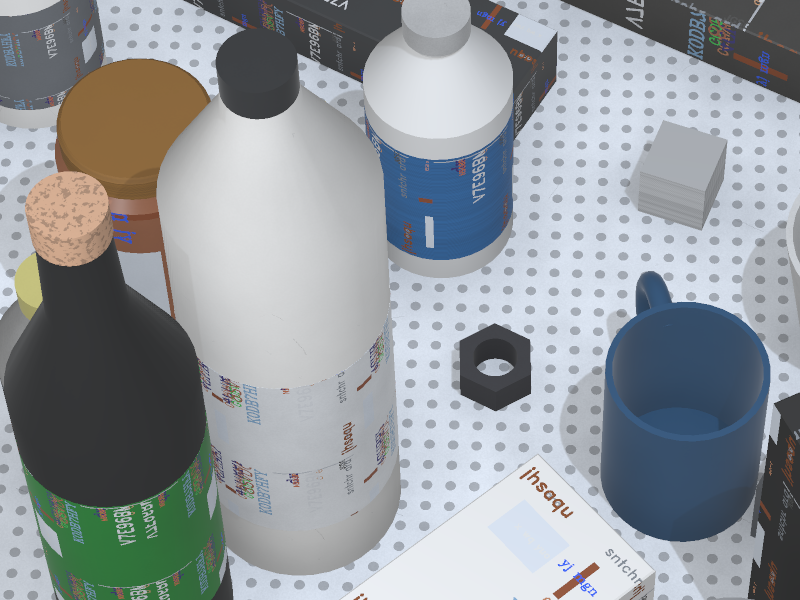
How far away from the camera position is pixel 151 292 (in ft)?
4.54

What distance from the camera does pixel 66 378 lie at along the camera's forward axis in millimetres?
1185

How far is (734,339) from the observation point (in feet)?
4.46

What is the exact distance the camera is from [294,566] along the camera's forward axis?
1.38m

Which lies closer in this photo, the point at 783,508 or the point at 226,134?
the point at 226,134

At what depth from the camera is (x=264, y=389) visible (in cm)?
125.7

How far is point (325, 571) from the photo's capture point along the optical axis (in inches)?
54.53

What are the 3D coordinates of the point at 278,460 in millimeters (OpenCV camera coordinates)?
(-50, 66, 1303)

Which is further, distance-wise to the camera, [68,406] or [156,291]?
[156,291]

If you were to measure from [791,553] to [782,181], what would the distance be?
0.28 m

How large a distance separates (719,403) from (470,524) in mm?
153

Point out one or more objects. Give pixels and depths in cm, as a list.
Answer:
- bottle (111,419): 119.5 cm
- cube (682,175): 146.0 cm

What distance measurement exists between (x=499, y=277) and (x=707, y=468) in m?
0.18

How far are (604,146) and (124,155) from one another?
28.1 centimetres

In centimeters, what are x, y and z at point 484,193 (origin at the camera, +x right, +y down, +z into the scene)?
(3.8, -4.8, 142.5)

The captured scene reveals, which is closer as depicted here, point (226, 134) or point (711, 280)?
point (226, 134)

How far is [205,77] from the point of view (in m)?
1.54

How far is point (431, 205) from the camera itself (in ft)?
4.67
